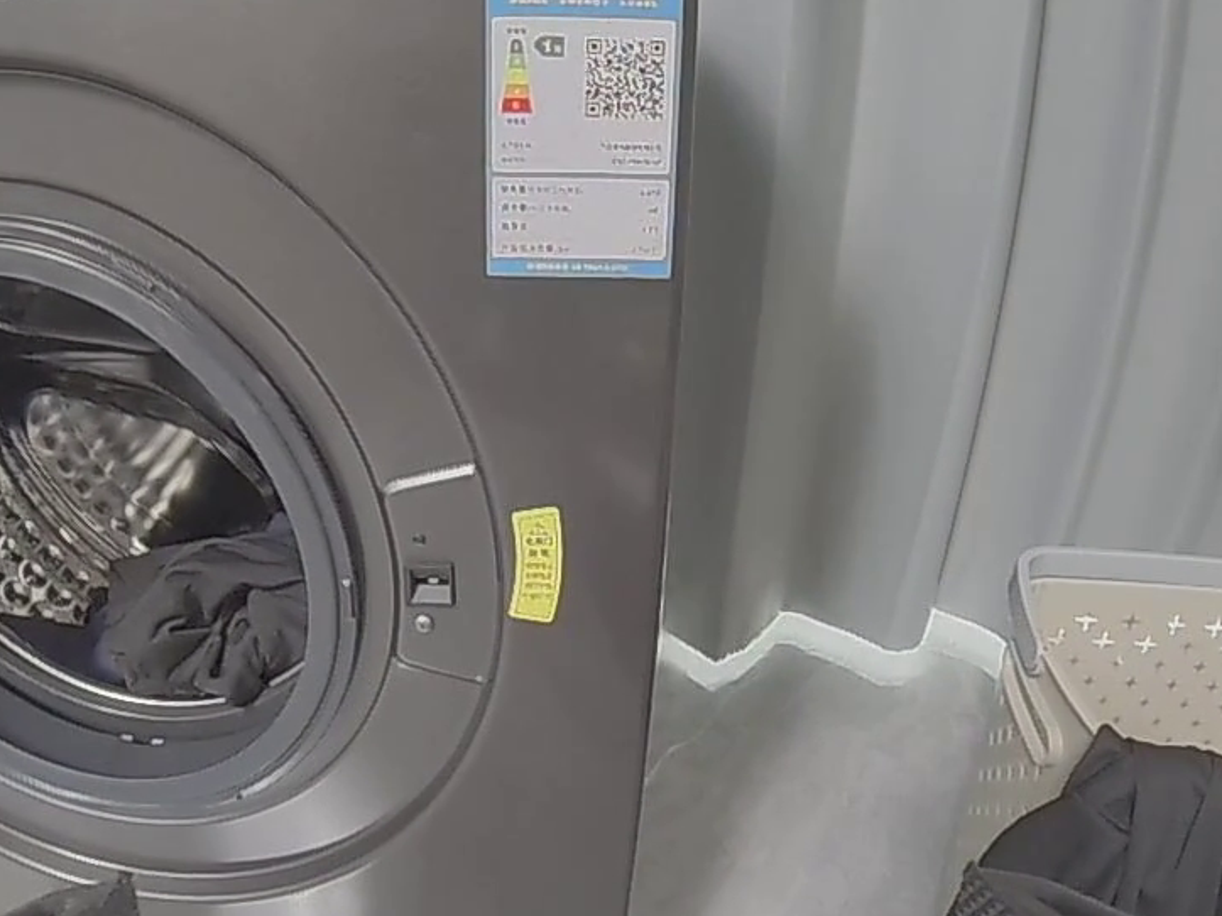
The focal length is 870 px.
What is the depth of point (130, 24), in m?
0.282
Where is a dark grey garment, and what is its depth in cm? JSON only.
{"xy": [1178, 842], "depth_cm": 38.0}
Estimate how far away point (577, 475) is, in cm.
34.7
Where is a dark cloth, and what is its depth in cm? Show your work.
Pixel: (198, 616)
Edge pixels: (184, 542), (217, 696)
Apparent size = sqrt((217 - 184)^2 + (696 - 542)^2) = 157 px
Physical size ≈ 9.3 cm
Distance = focal length * physical size / apparent size = 870 * 9.3 / 157 = 51.5 cm
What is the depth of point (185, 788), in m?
0.441
